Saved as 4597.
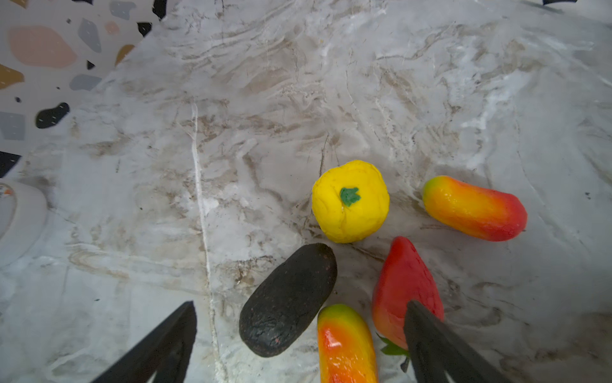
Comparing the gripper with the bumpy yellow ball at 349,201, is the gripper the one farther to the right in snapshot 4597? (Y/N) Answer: N
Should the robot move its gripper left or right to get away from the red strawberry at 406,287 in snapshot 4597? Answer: Left
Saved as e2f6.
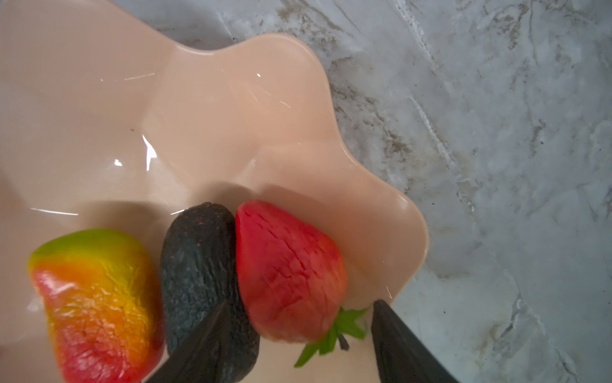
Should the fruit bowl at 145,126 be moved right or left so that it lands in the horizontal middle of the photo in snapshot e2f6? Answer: Right
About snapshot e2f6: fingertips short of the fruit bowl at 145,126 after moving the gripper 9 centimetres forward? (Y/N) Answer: N
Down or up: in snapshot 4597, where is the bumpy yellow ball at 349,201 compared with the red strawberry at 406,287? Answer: Up
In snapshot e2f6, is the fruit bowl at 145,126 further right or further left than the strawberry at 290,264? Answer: Left
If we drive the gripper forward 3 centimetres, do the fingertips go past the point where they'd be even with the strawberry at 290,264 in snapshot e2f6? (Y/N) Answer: Y
